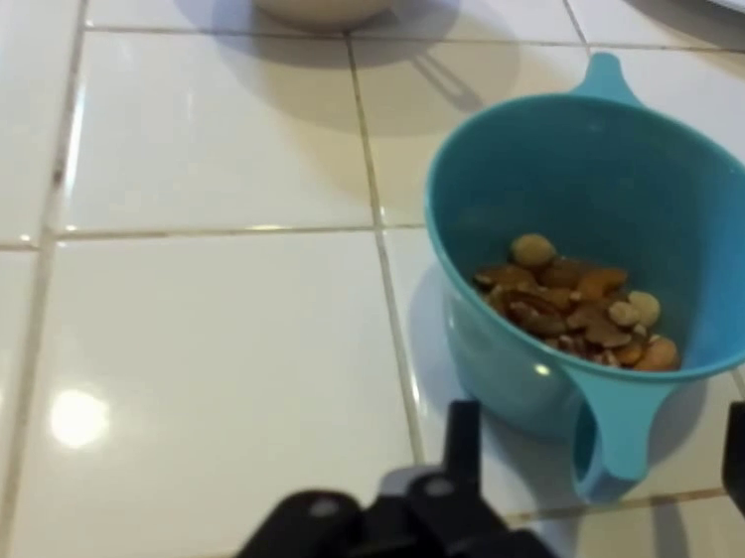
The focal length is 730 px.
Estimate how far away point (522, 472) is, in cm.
20.8
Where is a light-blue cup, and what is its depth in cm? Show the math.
Position in the image: (574, 167)
Opposite edges: (468, 390), (705, 137)
Span in the image = √((705 − 468)² + (390 − 137)²) = 347 px
Actual span ≈ 9.8 cm
Depth = focal length × actual span / span in the image = 730 × 9.8 / 347 = 20.6 cm
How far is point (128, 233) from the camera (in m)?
0.23
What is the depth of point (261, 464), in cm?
19.7
